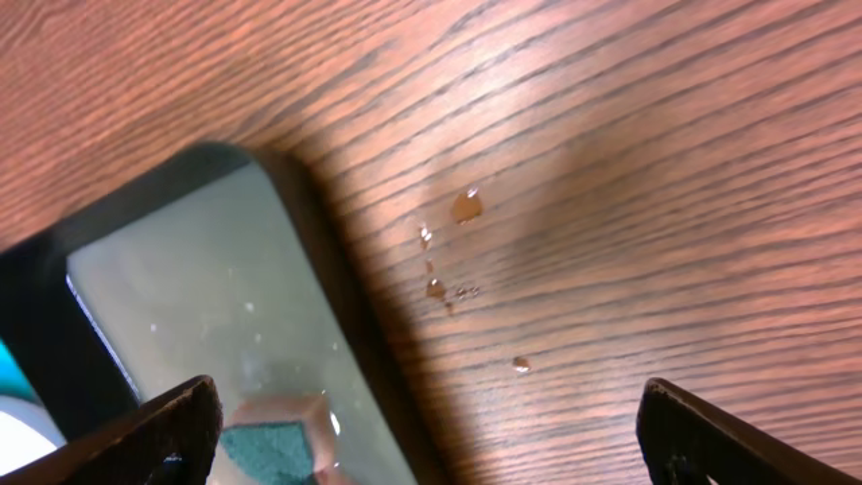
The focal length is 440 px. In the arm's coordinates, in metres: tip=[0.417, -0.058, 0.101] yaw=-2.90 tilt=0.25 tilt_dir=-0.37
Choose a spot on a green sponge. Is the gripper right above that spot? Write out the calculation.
Green sponge: at (267, 449)
Where the gripper would land: (478, 253)
Offset right in the picture ≈ -0.098 m
Offset up in the picture ≈ -0.100 m
Picture right, in the arm's axes = (cos(yaw), sin(yaw)) = (cos(-2.90), sin(-2.90)) = (-0.971, -0.239)
Picture up, in the arm's axes = (-sin(yaw), cos(yaw)) = (0.239, -0.971)
Move = offset right · picture right + offset up · picture up = -0.098 · (-0.971, -0.239) + (-0.100) · (0.239, -0.971) = (0.071, 0.121) m
New position = tip + move = (0.417, -0.058) + (0.071, 0.121) = (0.488, 0.063) m
Distance to move = √(0.071² + 0.121²) = 0.140 m
Lined up (within 0.02 m)? 0.140 ≥ 0.02, so no
